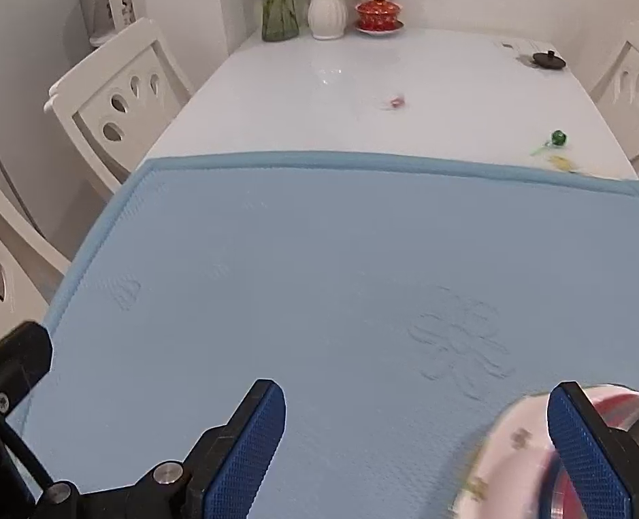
The point at <306, 205> is at a depth of 0.485 meters.
The z-distance from the camera to the blue mat at <339, 272> is 0.415 meters.
In this image, the depth of the pink floral plate at <510, 483> is roughly 0.231 meters.
Relative to the camera, the white table at <441, 81> sits at a depth of 0.701 meters.
The distance from the white table at <441, 81> to the red lidded cup at <378, 13> is 0.288 meters.
Looking through the camera, the small black lid at <547, 59> is about 0.748 meters away.
